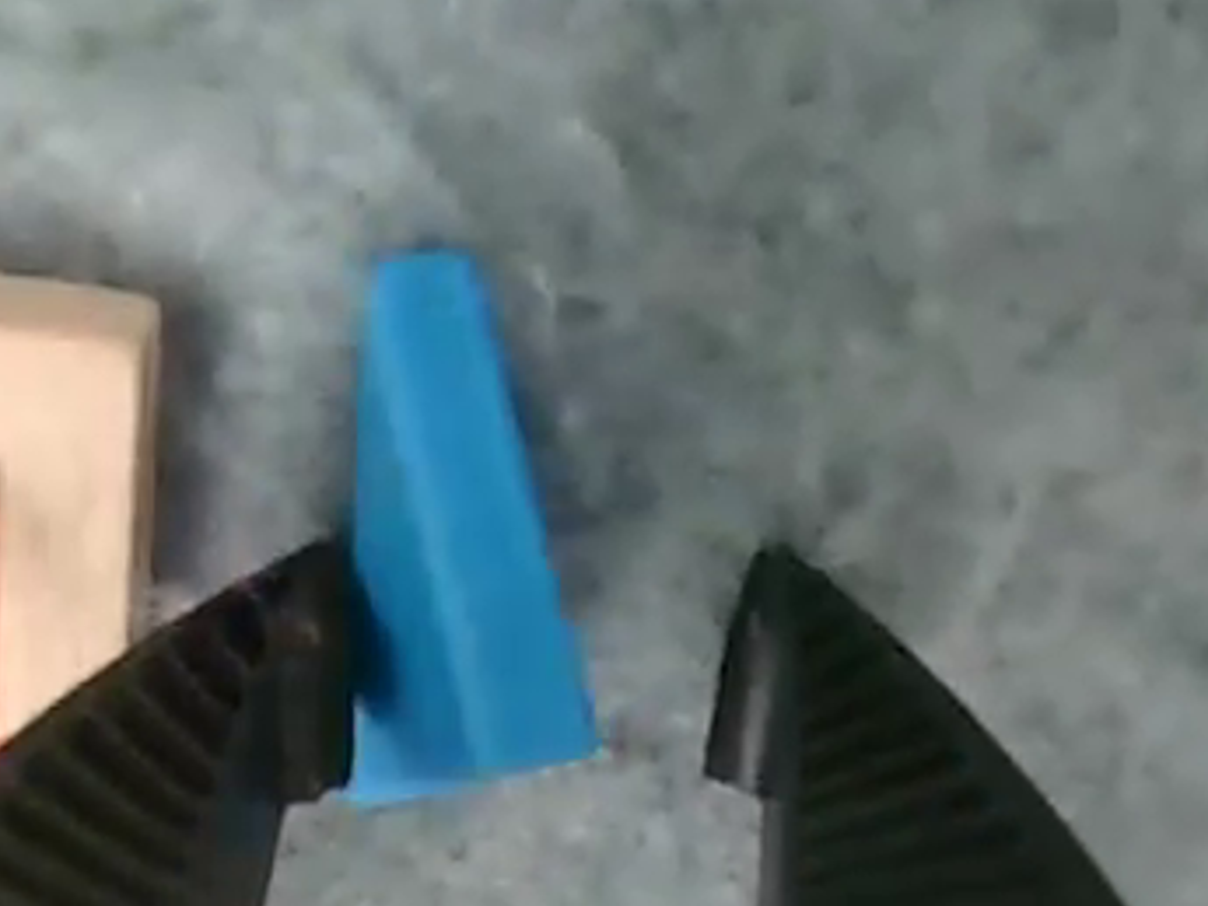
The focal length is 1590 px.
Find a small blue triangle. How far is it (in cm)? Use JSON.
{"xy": [467, 659], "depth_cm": 10.7}
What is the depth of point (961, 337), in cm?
10.9
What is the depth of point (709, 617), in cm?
11.9
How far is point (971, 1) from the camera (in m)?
0.100
